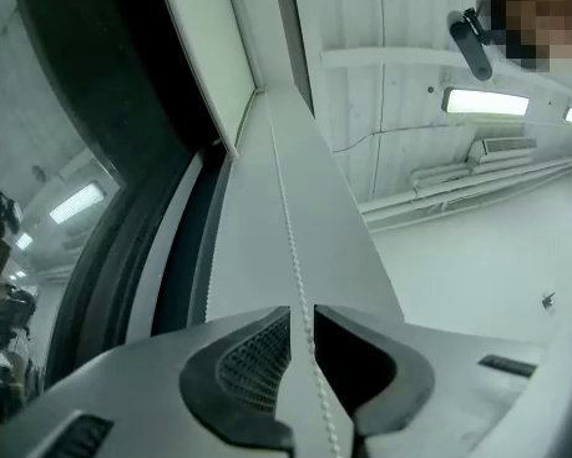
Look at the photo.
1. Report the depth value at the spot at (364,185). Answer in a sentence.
The picture puts the spot at (364,185) at a depth of 7.4 feet.
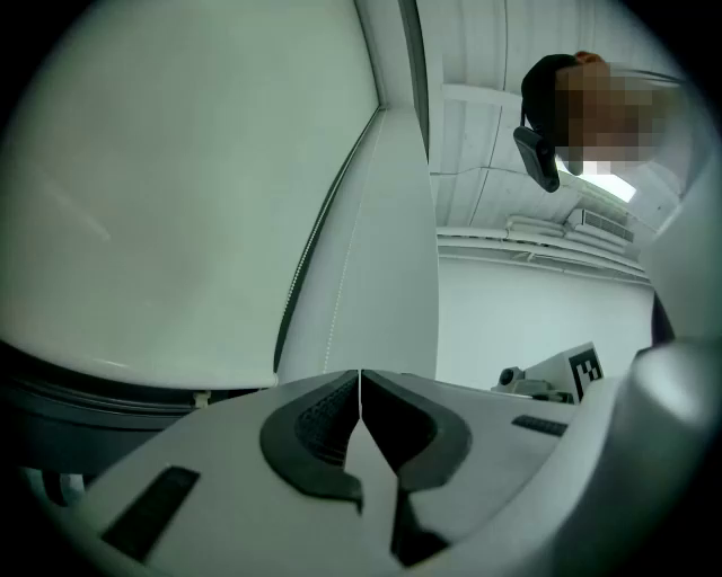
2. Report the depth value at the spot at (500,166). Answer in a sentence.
The picture puts the spot at (500,166) at a depth of 4.1 feet.
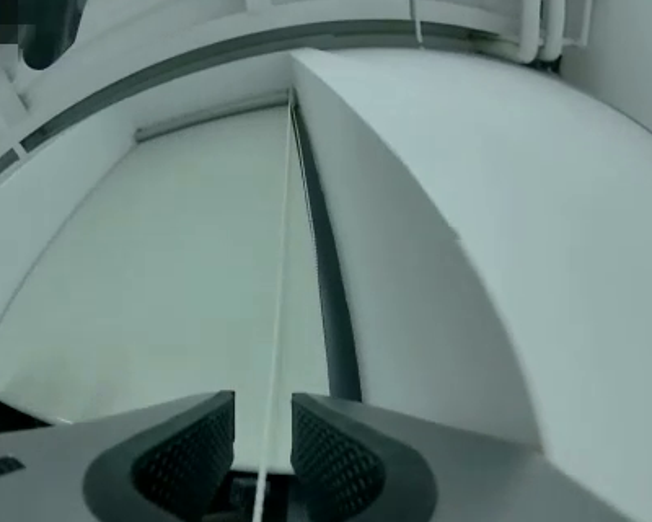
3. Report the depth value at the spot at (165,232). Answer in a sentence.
The picture puts the spot at (165,232) at a depth of 1.5 feet.
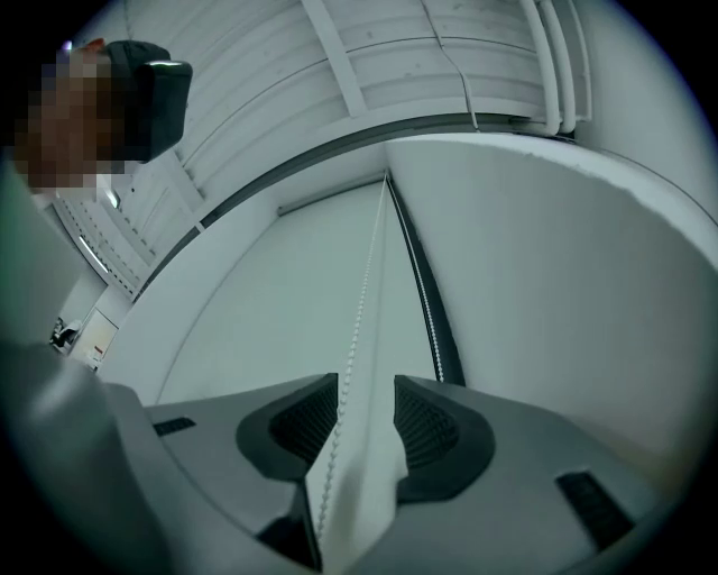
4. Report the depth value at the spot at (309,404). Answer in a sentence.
The picture puts the spot at (309,404) at a depth of 0.2 feet.
